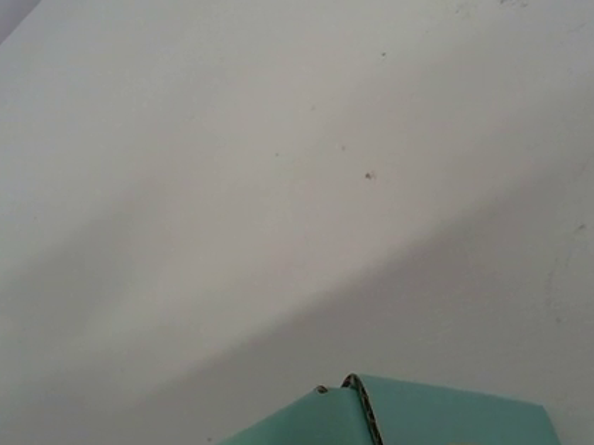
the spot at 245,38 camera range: 31cm
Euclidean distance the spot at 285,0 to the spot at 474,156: 15cm
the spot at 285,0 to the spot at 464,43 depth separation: 8cm
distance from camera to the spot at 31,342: 36cm
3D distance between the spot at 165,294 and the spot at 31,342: 13cm
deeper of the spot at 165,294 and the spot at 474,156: The spot at 165,294
